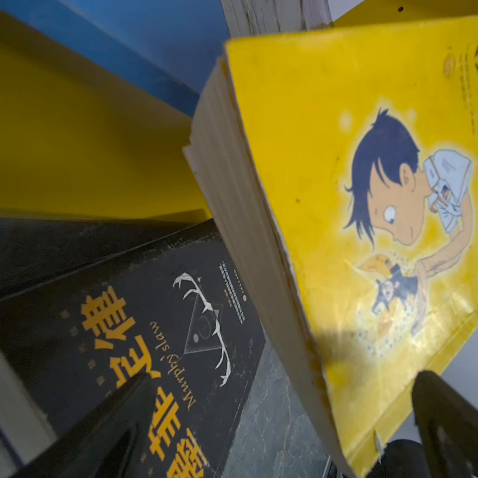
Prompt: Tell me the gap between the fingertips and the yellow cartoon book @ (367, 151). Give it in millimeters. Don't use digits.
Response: eighty-four millimetres

